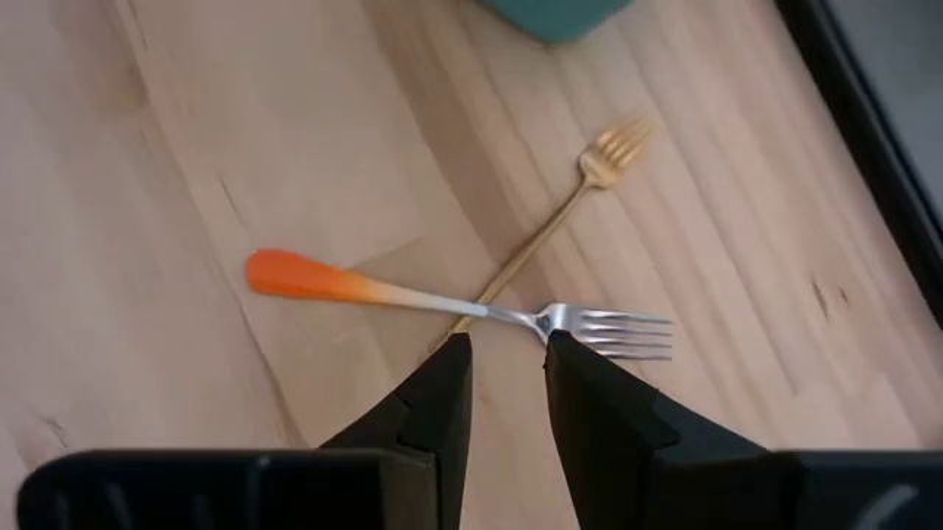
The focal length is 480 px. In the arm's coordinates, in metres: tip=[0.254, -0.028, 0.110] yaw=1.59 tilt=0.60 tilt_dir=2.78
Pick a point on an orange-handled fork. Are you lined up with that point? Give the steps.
Orange-handled fork: at (432, 302)
Going straight down, the gripper lands at: (426, 355)
Error right in the image ~ 0.001 m
Error up in the image ~ 0.025 m
Image right, in the arm's axes = (cos(yaw), sin(yaw)) = (cos(1.59), sin(1.59)) = (-0.019, 1.000)
Image up, in the arm's axes = (-sin(yaw), cos(yaw)) = (-1.000, -0.019)
Move = error right * image right + error up * image up = 0.001 * (-0.019, 1.000) + 0.025 * (-1.000, -0.019) = (-0.025, 0.001) m
New position = tip + move = (0.254, -0.028) + (-0.025, 0.001) = (0.229, -0.027) m
Distance to move = sqrt((-0.025)**2 + 0.001**2) = 0.025 m
Lined up (within 0.02 m)? 0.025 >= 0.02, so no
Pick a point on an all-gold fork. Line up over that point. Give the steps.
All-gold fork: at (568, 206)
Going straight down, the gripper lands at: (426, 355)
Error right in the image ~ 0.076 m
Error up in the image ~ 0.081 m
Image right, in the arm's axes = (cos(yaw), sin(yaw)) = (cos(1.59), sin(1.59)) = (-0.019, 1.000)
Image up, in the arm's axes = (-sin(yaw), cos(yaw)) = (-1.000, -0.019)
Move = error right * image right + error up * image up = 0.076 * (-0.019, 1.000) + 0.081 * (-1.000, -0.019) = (-0.082, 0.074) m
New position = tip + move = (0.254, -0.028) + (-0.082, 0.074) = (0.172, 0.046) m
Distance to move = sqrt((-0.082)**2 + 0.074**2) = 0.110 m
Lined up before moving (within 0.02 m)? 0.110 >= 0.02, so no
